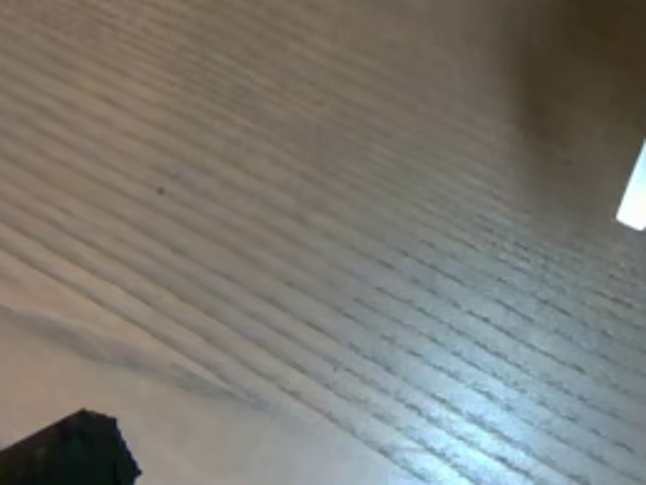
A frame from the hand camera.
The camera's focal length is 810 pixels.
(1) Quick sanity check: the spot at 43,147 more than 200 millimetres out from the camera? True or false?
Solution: True.
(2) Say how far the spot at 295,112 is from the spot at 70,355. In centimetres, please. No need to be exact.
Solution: 10
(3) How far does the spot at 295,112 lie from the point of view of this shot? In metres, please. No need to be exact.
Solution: 0.23
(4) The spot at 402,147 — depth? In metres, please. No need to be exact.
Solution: 0.22
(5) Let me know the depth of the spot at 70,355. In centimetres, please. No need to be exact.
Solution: 27
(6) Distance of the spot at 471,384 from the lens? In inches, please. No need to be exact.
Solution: 9
